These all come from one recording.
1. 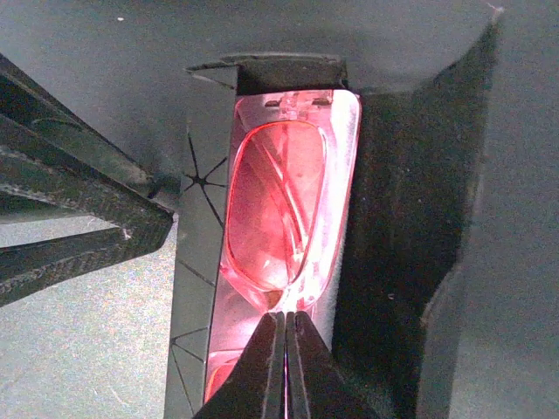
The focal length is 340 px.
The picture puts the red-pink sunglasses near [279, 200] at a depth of 4.1 inches.
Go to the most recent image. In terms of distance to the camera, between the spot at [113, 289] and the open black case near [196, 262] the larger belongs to the spot at [113, 289].
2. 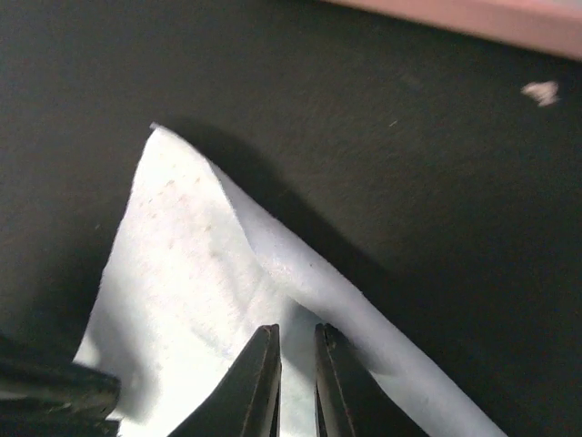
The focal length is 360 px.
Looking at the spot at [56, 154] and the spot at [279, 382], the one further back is the spot at [56, 154].
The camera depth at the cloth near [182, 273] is 4.5 inches.
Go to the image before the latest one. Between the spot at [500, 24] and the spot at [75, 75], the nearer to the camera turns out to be the spot at [500, 24].
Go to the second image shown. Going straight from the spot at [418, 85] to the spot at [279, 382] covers 3.3 inches.
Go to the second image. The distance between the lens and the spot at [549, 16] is 2.7 inches.
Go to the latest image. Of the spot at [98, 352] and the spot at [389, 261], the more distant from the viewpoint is the spot at [98, 352].
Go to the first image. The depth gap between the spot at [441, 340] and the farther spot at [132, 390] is 1.1 inches.
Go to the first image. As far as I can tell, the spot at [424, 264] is 4.6 inches from the camera.
